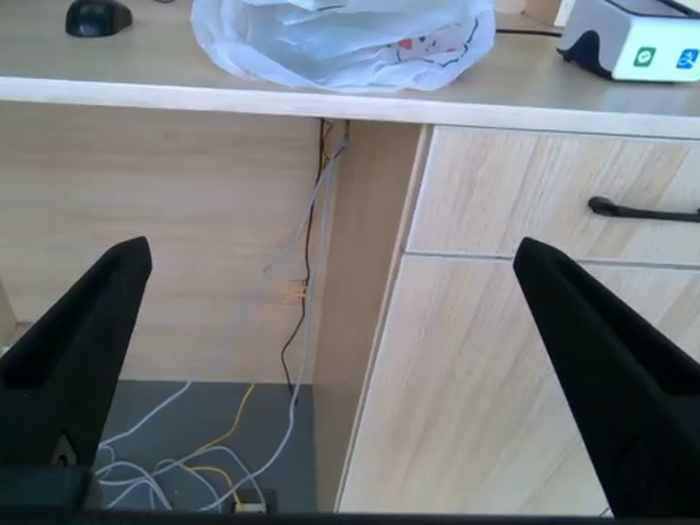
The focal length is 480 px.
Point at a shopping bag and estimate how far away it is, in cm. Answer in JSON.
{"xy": [337, 43], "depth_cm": 32.6}
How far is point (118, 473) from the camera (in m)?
1.036
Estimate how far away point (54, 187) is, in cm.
88.4
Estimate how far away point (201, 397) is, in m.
1.166
